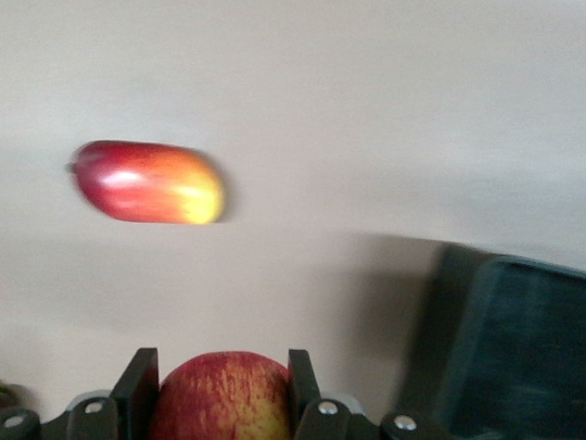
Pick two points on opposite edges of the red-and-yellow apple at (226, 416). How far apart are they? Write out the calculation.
Physical size ≈ 4.3 cm
Endpoints: (153, 416), (288, 416)
Size in the image = 288 - 153 = 135 px
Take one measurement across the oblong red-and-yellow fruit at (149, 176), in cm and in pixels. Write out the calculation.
Physical size ≈ 6.1 cm
Endpoints: (145, 221), (152, 143)
Size in the image = √((152 - 145)² + (221 - 143)²) = 78 px
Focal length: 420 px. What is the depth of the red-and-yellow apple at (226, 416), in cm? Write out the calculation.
Distance = focal length × physical size / size in the image = 420 × 4.3 / 135 = 13.4 cm
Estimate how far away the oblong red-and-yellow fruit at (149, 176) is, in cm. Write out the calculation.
Distance = focal length × physical size / size in the image = 420 × 6.1 / 78 = 32.8 cm
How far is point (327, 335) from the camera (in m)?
0.37
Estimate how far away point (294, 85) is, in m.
0.34
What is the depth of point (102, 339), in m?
0.40
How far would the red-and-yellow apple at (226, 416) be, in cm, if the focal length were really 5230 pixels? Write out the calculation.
Distance = focal length × physical size / size in the image = 5230 × 4.3 / 135 = 166.6 cm
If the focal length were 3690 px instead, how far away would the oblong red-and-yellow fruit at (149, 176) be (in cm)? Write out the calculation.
Distance = focal length × physical size / size in the image = 3690 × 6.1 / 78 = 288.6 cm
